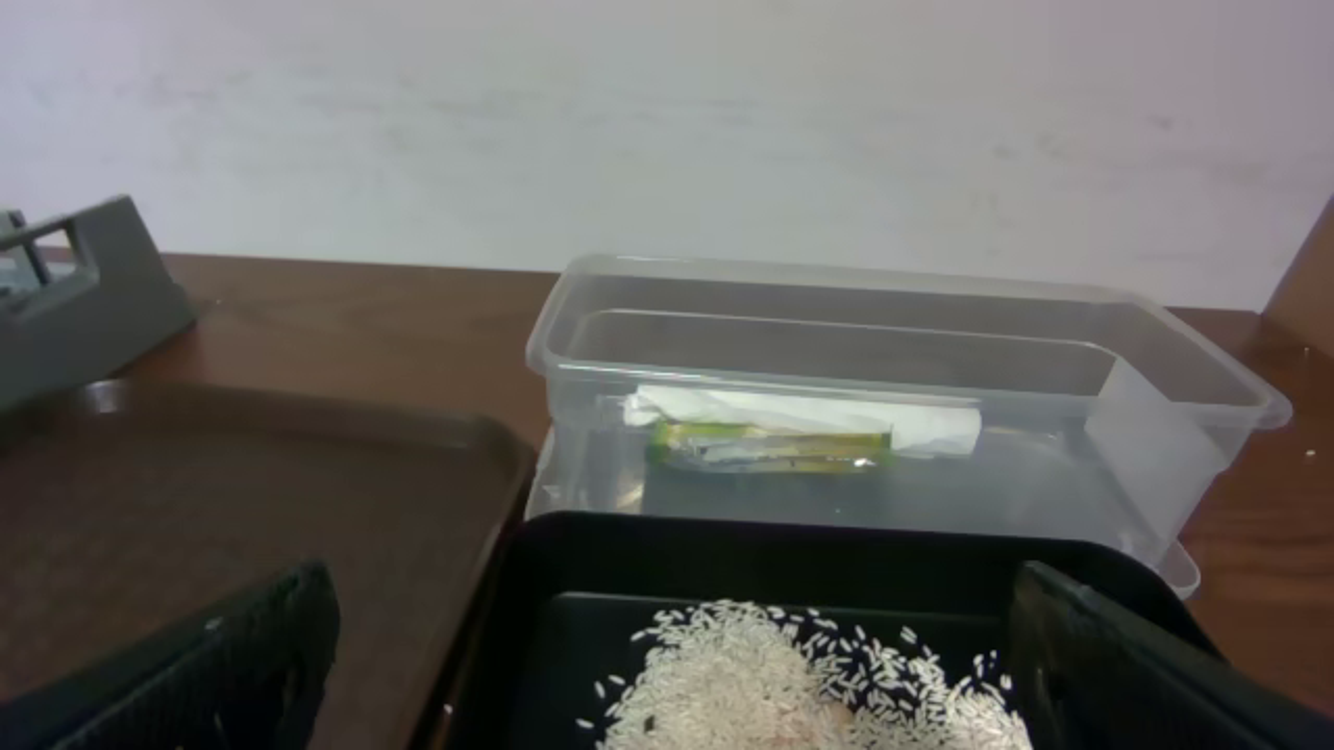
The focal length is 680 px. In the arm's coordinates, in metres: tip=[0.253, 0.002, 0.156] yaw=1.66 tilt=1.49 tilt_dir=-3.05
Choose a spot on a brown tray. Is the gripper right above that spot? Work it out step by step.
Brown tray: at (182, 486)
Where the gripper would land: below the image
Gap right in the image ≈ -0.249 m
Gap up in the image ≈ 0.208 m
Image right, in the arm's axes = (cos(yaw), sin(yaw)) = (cos(1.66), sin(1.66)) = (-0.089, 0.996)
Image up, in the arm's axes = (-sin(yaw), cos(yaw)) = (-0.996, -0.089)
Move = gap right × image right + gap up × image up = -0.249 × (-0.089, 0.996) + 0.208 × (-0.996, -0.089) = (-0.185, -0.267) m
Target = tip + move = (0.253, 0.002) + (-0.185, -0.267) = (0.068, -0.265) m
Distance to move = √((-0.185)² + (-0.267)²) = 0.325 m
Lined up (within 0.02 m)? 0.325 ≥ 0.02, so no
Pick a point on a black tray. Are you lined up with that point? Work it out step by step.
Black tray: at (599, 569)
Where the gripper would land: below the image
Gap right in the image ≈ -0.026 m
Gap up in the image ≈ 0.153 m
Image right, in the arm's axes = (cos(yaw), sin(yaw)) = (cos(1.66), sin(1.66)) = (-0.089, 0.996)
Image up, in the arm's axes = (-sin(yaw), cos(yaw)) = (-0.996, -0.089)
Move = gap right × image right + gap up × image up = -0.026 × (-0.089, 0.996) + 0.153 × (-0.996, -0.089) = (-0.150, -0.040) m
Target = tip + move = (0.253, 0.002) + (-0.150, -0.040) = (0.103, -0.038) m
Distance to move = √((-0.150)² + (-0.040)²) = 0.155 m
Lined up (within 0.02 m)? 0.155 ≥ 0.02, so no
